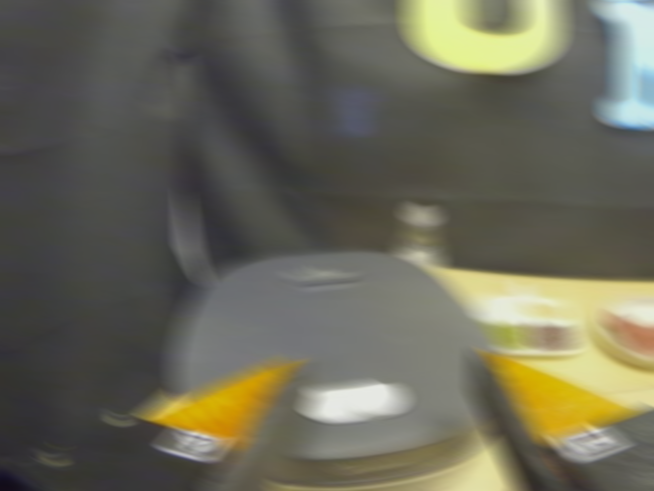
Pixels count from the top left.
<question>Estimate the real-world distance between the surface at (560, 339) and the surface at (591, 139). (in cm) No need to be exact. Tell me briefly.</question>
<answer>About 44 cm, straight-line.</answer>
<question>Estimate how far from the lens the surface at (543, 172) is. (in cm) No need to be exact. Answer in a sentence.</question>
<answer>It's about 60 cm away.</answer>
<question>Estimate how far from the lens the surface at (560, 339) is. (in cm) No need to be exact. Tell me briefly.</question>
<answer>45 cm from the camera.</answer>
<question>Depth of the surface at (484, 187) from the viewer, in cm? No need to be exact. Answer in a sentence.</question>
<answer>That's 66 cm.</answer>
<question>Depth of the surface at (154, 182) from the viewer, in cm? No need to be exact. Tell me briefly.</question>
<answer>80 cm, roughly.</answer>
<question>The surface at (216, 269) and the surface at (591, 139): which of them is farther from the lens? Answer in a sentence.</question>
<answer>That would be the surface at (216, 269).</answer>
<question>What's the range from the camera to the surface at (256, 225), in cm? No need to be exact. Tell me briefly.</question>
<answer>Looks like 91 cm.</answer>
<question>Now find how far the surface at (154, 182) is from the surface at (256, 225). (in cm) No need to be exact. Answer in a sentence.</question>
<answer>That's roughly 29 cm.</answer>
